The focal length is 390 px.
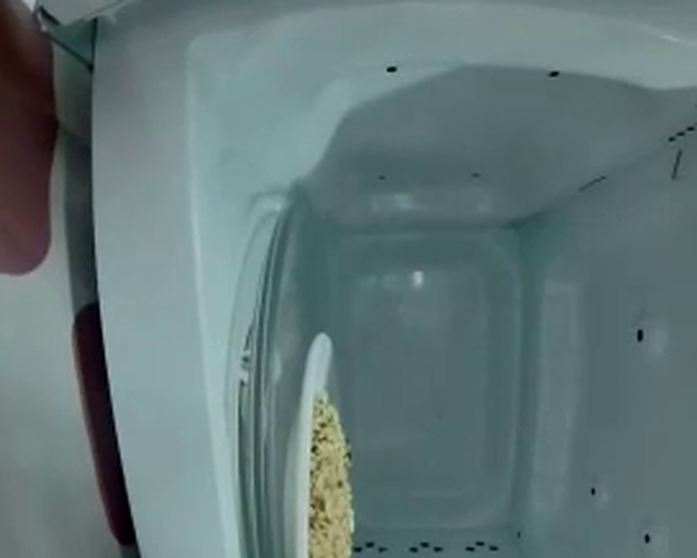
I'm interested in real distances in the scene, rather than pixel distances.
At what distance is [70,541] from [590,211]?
297mm

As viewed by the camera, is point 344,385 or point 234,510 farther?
point 344,385

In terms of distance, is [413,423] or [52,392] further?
[413,423]

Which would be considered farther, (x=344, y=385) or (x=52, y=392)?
(x=344, y=385)

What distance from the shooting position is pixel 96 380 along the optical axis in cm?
9.6

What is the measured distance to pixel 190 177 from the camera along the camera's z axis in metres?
0.091

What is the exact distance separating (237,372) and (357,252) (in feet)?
0.754

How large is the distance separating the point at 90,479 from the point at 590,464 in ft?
0.921

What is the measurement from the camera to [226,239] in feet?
0.363

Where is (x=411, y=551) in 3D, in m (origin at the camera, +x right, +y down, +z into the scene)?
(0.061, 0.233, 0.281)

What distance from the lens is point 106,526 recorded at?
0.080 meters

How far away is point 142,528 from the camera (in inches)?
3.16

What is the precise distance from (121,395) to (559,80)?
173 millimetres

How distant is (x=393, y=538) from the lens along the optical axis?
0.296m

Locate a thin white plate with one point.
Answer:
[311,390]

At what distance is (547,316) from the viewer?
0.955ft

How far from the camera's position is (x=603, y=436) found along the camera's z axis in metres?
0.212

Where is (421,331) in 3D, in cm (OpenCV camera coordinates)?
(6.2, 4.3, 32.6)
